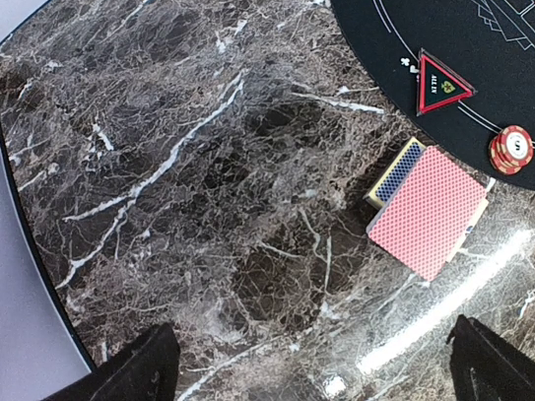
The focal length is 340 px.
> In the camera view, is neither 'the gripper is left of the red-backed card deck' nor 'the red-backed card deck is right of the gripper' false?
yes
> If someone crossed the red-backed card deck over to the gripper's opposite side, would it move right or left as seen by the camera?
left
